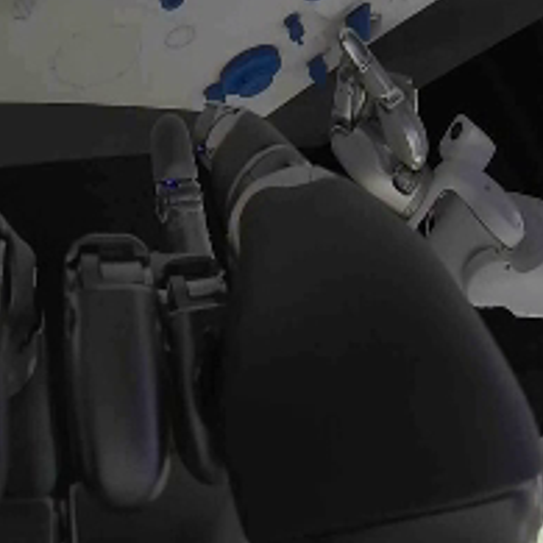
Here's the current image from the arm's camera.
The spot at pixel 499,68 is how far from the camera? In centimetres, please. Estimated at 105.9 cm.
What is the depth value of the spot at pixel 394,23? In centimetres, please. About 36.7 cm.
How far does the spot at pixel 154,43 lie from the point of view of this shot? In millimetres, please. Depth: 236 mm.
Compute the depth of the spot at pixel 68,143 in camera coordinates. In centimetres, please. Looks like 32.0 cm.
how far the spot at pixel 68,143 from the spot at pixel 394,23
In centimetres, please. Roughly 36.1 cm.
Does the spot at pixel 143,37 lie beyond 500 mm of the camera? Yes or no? no
